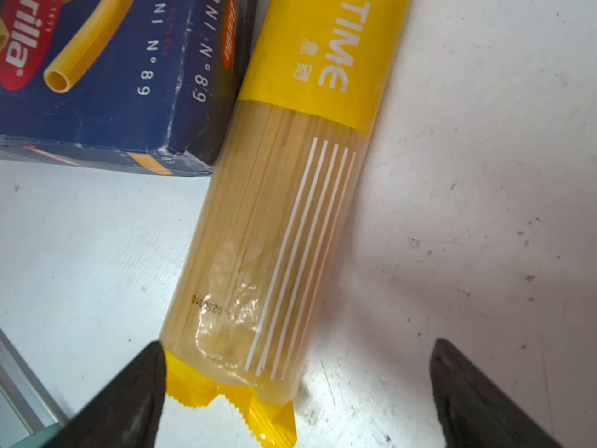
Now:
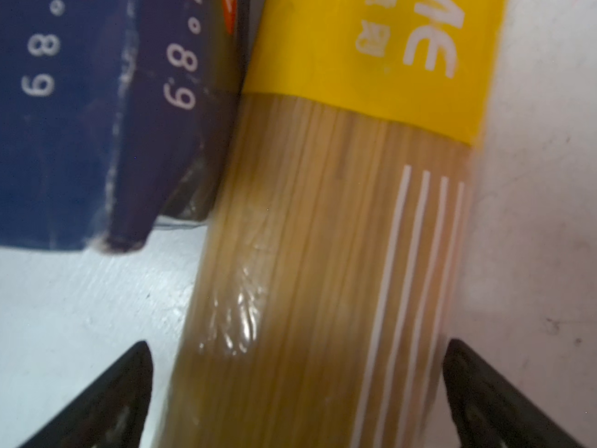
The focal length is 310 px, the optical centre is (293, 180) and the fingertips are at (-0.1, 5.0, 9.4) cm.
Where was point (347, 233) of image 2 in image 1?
[284, 171]
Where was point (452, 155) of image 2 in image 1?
[347, 135]
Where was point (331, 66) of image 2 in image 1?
[280, 86]
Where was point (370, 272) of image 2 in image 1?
[293, 191]
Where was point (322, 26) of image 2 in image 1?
[277, 66]
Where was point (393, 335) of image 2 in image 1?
[301, 220]
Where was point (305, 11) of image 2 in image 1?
[270, 58]
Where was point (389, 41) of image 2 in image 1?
[311, 73]
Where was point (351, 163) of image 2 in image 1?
[289, 136]
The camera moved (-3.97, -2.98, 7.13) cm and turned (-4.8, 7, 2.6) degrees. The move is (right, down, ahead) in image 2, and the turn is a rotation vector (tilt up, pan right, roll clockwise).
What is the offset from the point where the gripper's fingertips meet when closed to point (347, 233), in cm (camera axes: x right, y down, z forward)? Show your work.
Same point in image 1: (284, 171)
Lens distortion: small
Corrected for the turn = (284, 171) rotated by (4.8, -7, -2.6) degrees = (245, 146)
Parallax in x = 245 − 347 = -102 px
Pixels from centre = 245 − 293 = -48 px
Depth = (focal length × move right − pixels from centre × move ahead) ÷ parallax = (310 × (-3.97) − (-48) × 7.13) ÷ (-102) = (-1230.7 − (-342.24)) ÷ (-102) = -888.46 ÷ (-102) = 8.7 cm
Right of the camera = (x − centre x) × depth ÷ focal length = (347 − 293) × 8.7 ÷ 310 = 1.5 cm
Down from the camera = (y − centre y) × depth ÷ focal length = (233 − 180) × 8.7 ÷ 310 = 1.5 cm
From the fingertips = (right, down, depth) − fingertips = (1.5, 1.5, 8.7) − (-0.1, 5.0, 9.4) = (1.6, -3.5, -0.7) cm
Is that point where the fingertips would close? no
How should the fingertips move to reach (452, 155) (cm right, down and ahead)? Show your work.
Same point in image 1: (347, 135)
Lens distortion: small
Corrected for the turn = (347, 135) rotated by (4.8, -7, -2.6) degrees = (306, 107)
Parallax in x = 306 − 452 = -146 px
Pixels from centre = 306 − 293 = 13 px
Depth = (focal length × move right − pixels from centre × move ahead) ÷ parallax = (310 × (-3.97) − 13 × 7.13) ÷ (-146) = (-1230.7 − 92.69) ÷ (-146) = -1323.39 ÷ (-146) = 9.1 cm
Right of the camera = (x − centre x) × depth ÷ focal length = (452 − 293) × 9.1 ÷ 310 = 4.7 cm
Down from the camera = (y − centre y) × depth ÷ focal length = (155 − 180) × 9.1 ÷ 310 = -0.7 cm
From the fingertips = (right, down, depth) − fingertips = (4.7, -0.7, 9.1) − (-0.1, 5.0, 9.4) = (4.8, -5.7, -0.3) cm
Is that point where the fingertips would close? no
